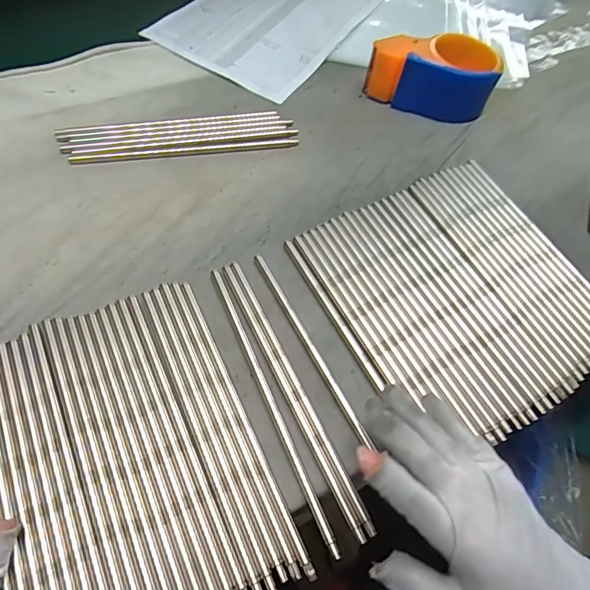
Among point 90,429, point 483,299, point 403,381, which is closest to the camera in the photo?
point 90,429

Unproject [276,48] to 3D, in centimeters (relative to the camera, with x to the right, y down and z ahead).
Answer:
(-2.3, -31.0, 52.7)

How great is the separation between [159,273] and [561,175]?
42.8 centimetres

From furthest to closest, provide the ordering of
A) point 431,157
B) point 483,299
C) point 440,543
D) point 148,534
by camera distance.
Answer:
1. point 431,157
2. point 483,299
3. point 148,534
4. point 440,543

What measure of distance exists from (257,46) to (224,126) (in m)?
0.15

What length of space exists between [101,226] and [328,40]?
376mm

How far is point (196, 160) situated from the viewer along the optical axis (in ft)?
1.39

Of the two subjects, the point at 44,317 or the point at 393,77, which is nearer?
the point at 44,317

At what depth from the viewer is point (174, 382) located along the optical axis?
0.31 m

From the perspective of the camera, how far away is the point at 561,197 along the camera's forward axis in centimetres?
43.3

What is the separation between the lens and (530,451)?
93.9 centimetres

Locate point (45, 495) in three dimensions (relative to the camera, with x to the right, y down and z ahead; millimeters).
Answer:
(-158, 127, 266)

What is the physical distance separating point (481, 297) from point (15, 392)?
368 millimetres

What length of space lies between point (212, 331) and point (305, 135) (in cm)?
24.6

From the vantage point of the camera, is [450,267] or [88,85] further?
[88,85]

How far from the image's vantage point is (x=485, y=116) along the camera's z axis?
0.49m

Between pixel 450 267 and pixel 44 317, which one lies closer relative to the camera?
pixel 44 317

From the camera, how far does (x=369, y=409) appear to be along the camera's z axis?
26.3 cm

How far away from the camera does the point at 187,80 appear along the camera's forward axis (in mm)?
488

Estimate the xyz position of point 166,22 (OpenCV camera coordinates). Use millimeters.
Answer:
(-166, -352, 542)

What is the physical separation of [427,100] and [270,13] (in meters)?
0.26

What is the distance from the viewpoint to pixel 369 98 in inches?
19.53

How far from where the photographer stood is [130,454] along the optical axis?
0.921 feet
